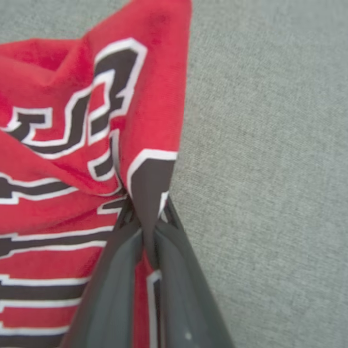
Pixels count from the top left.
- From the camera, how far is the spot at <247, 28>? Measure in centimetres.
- 16.5 cm
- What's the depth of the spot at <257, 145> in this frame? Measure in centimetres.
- 14.3 cm
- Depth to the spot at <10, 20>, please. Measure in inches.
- 4.5 in
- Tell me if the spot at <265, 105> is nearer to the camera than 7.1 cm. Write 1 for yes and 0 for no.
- 0
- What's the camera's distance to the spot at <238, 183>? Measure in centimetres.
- 13.4 cm
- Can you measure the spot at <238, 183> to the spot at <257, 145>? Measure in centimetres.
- 2.6 cm
